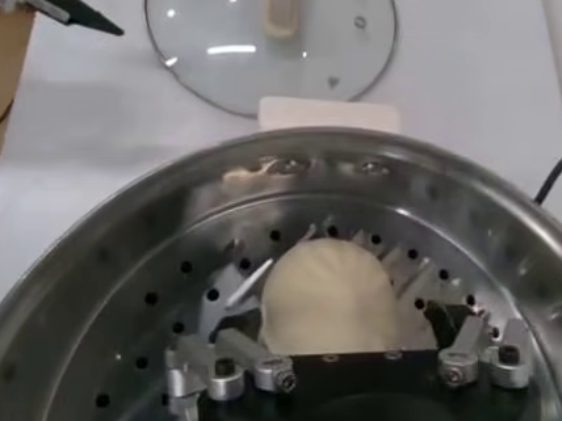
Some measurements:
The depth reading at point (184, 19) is 47.0cm.
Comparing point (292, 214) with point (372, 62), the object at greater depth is point (372, 62).
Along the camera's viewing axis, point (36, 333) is 18.5cm out.
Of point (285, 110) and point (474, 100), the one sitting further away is point (474, 100).
